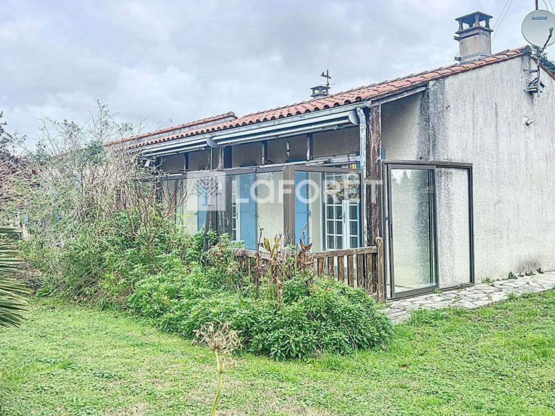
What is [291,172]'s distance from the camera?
6246 millimetres

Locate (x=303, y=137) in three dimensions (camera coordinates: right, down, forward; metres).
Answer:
(0.49, -1.36, 8.78)

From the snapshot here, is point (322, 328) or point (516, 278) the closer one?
point (322, 328)

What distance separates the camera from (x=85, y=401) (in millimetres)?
3733

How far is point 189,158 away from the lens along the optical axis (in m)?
11.7

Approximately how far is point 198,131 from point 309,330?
5968 millimetres

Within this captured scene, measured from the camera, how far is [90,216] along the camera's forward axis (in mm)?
8044

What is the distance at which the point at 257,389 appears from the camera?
391 cm

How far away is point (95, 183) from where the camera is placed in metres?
8.02

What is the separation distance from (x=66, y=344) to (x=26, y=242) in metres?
4.16

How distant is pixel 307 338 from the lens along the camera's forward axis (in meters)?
4.71

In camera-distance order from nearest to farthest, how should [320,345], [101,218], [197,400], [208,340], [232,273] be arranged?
[208,340] → [197,400] → [320,345] → [232,273] → [101,218]

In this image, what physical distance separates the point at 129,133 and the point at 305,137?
431cm

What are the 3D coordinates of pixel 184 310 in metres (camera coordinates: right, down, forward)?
(-1.15, 1.26, 5.72)

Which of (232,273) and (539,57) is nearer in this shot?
(232,273)

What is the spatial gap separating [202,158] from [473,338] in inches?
306

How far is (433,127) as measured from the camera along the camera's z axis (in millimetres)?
7815

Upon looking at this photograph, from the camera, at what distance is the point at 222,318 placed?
16.8 ft

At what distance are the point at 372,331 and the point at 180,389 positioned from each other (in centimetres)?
219

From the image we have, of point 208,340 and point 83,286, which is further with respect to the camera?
point 83,286

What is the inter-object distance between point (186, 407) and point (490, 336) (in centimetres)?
364

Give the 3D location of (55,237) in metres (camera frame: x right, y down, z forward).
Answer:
(-3.93, 0.51, 8.18)

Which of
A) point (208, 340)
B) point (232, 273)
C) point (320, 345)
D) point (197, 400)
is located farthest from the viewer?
point (232, 273)
